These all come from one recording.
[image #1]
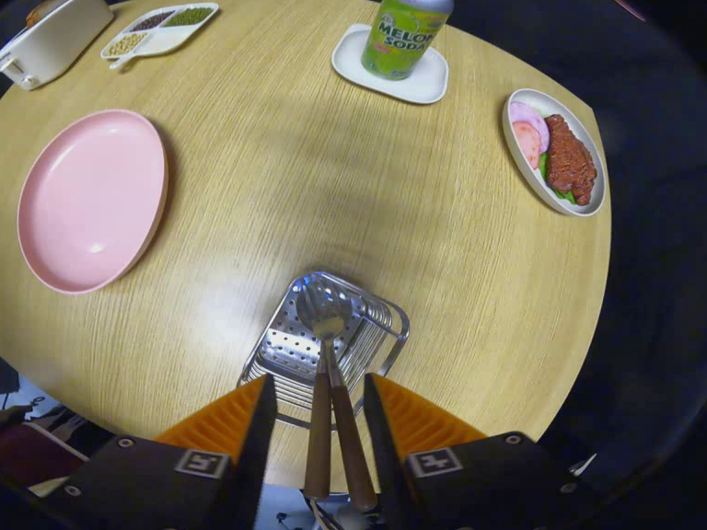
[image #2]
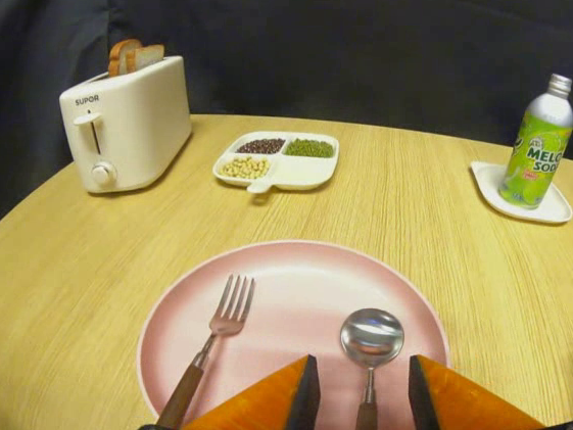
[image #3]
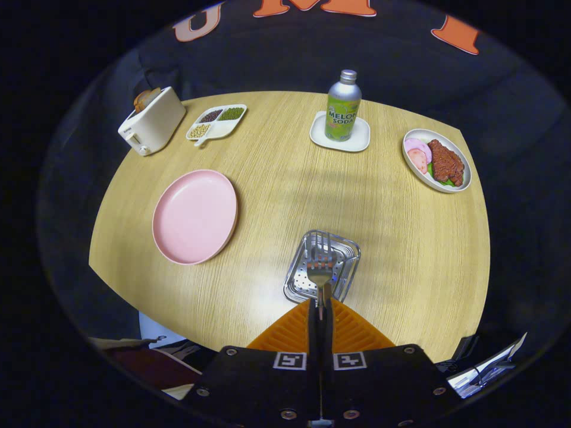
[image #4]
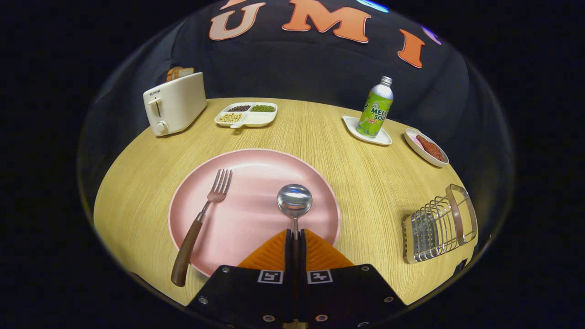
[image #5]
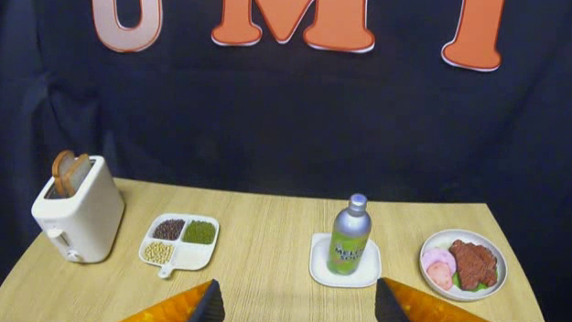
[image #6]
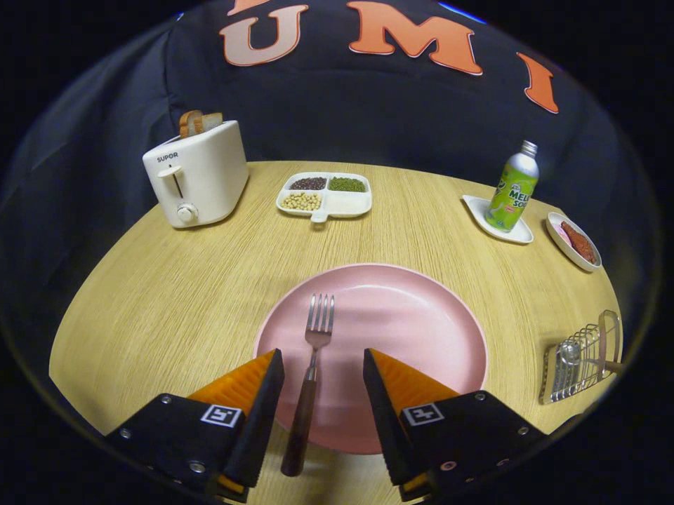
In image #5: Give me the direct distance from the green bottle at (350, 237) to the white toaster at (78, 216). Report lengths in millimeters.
around 465mm
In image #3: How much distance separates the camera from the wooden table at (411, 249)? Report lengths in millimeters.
around 288mm
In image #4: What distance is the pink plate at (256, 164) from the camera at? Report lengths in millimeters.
around 222mm
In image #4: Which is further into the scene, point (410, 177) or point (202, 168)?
point (410, 177)
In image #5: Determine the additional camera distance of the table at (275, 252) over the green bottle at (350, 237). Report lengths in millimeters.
around 126mm
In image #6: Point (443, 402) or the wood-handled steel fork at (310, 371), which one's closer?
point (443, 402)
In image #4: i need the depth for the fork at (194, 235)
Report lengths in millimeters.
around 109mm
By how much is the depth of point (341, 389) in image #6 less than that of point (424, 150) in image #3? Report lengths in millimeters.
188mm
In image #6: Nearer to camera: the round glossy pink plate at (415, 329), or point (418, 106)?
the round glossy pink plate at (415, 329)
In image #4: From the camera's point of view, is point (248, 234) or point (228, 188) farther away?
point (228, 188)
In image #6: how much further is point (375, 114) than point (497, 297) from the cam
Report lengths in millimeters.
around 265mm
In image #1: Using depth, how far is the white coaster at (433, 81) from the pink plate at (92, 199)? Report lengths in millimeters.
around 399mm
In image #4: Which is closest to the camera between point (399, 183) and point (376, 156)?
point (399, 183)
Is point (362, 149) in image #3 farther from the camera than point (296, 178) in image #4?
yes
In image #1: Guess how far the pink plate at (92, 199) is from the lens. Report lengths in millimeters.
around 206mm
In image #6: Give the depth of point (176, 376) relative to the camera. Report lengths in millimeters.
around 145mm
